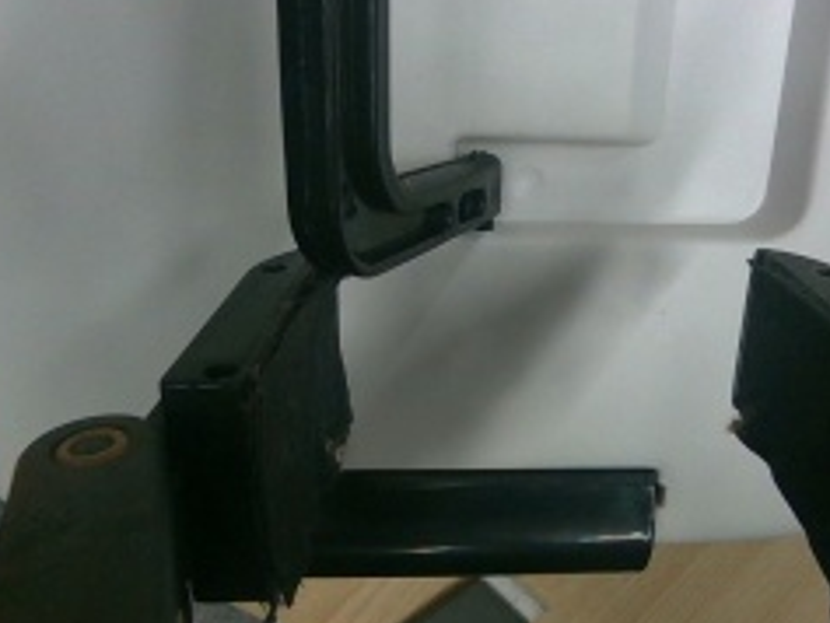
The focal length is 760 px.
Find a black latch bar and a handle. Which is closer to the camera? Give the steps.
Black latch bar: at (502, 523), depth ≈ 13.9 cm
Handle: at (327, 71), depth ≈ 6.5 cm
Depths: 6.5 < 13.9
Closer to the camera: handle
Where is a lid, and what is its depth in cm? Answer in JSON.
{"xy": [99, 124], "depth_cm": 11.8}
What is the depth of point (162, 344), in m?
0.130
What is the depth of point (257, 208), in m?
0.124
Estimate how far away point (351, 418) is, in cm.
13.2
